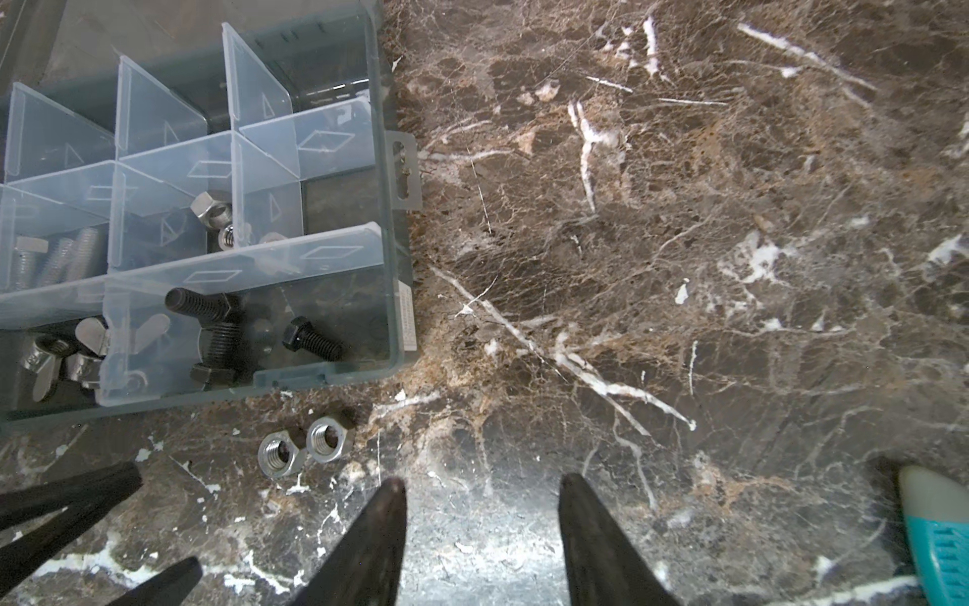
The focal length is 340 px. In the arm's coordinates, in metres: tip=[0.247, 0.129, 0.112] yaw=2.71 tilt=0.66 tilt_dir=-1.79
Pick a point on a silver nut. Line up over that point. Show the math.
Silver nut: pixel (331, 434)
Going straight down, the gripper lands at: (510, 428)
Error right in the picture: about -0.110 m
Error up in the picture: about -0.005 m
Picture right, in the arm's axes = (cos(yaw), sin(yaw)) = (cos(2.71), sin(2.71)) = (-0.908, 0.418)
Picture up, in the arm's axes = (-sin(yaw), cos(yaw)) = (-0.418, -0.908)
Move = error right * picture right + error up * picture up = -0.110 * (-0.908, 0.418) + (-0.005) * (-0.418, -0.908) = (0.102, -0.041) m
Goal = tip + move = (0.247, 0.129) + (0.102, -0.041) = (0.349, 0.088) m
Length of the move = sqrt(0.102^2 + (-0.041)^2) = 0.110 m
Lined up before moving (within 0.02 m)? 0.110 >= 0.02, so no
